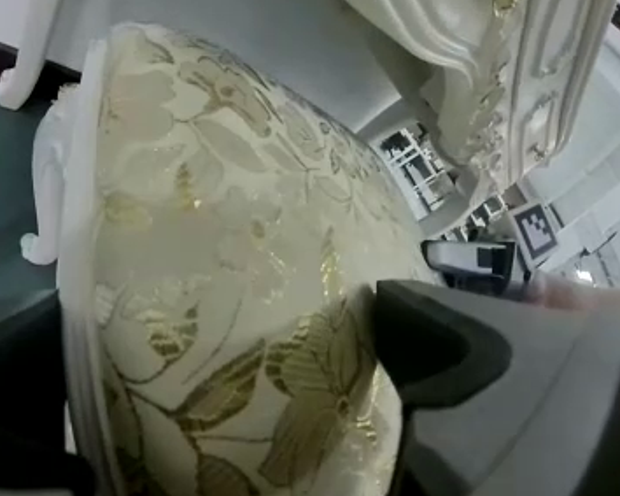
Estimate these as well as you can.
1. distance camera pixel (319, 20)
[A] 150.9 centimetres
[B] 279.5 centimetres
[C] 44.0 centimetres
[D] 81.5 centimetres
C
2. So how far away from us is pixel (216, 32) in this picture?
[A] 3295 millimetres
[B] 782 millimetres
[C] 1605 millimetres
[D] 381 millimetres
D
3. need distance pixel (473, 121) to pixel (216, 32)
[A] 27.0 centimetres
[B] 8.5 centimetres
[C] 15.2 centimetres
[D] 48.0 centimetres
D
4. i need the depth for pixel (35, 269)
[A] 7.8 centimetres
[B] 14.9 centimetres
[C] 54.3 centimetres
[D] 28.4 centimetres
D
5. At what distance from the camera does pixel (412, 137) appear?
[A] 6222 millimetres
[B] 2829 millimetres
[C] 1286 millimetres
A
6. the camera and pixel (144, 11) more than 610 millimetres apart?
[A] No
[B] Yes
A
